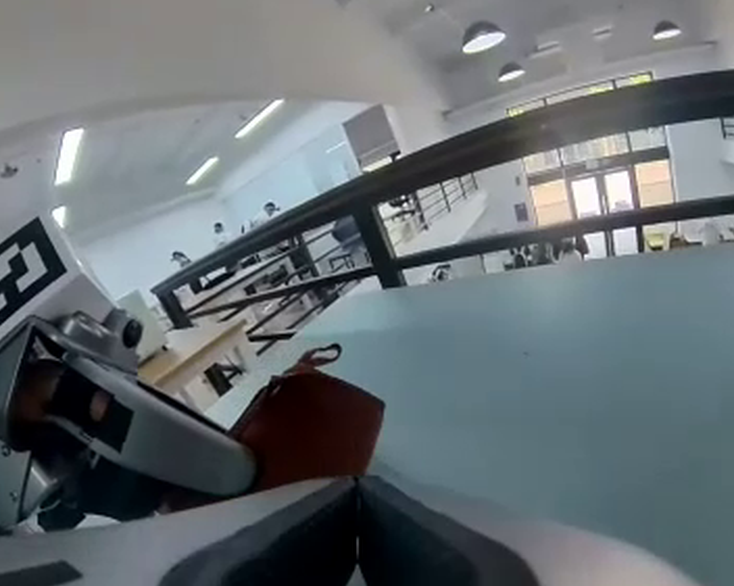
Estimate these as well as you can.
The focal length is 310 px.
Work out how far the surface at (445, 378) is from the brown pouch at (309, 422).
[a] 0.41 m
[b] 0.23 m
b
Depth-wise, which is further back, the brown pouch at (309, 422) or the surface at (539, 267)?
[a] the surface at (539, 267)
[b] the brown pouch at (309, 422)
a
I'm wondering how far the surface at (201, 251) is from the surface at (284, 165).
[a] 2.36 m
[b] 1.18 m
a
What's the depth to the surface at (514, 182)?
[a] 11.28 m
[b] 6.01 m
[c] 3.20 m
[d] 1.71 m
b
